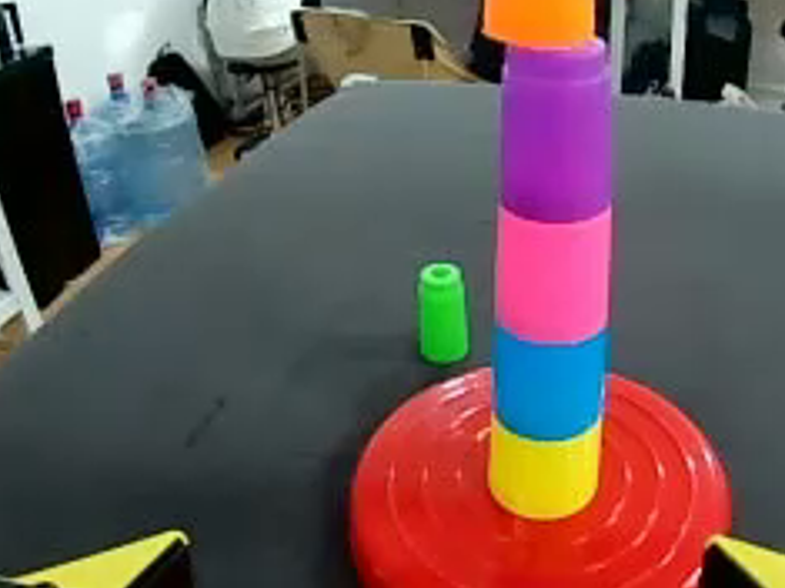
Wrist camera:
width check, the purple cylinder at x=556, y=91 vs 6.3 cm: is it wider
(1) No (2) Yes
1
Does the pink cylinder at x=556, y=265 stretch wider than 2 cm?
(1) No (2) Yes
2
